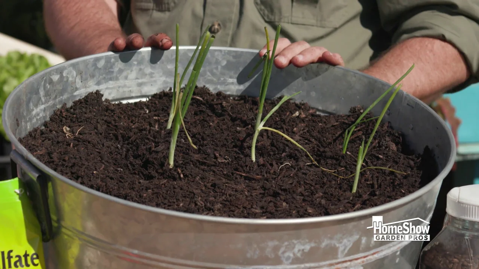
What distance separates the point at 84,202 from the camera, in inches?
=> about 24.4 inches
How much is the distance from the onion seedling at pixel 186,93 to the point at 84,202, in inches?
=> about 8.2 inches
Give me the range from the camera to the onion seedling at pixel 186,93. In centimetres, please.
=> about 77.3 centimetres
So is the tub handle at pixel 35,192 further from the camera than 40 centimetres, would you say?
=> yes
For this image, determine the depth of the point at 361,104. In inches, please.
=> about 36.9 inches
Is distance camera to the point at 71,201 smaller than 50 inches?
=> yes
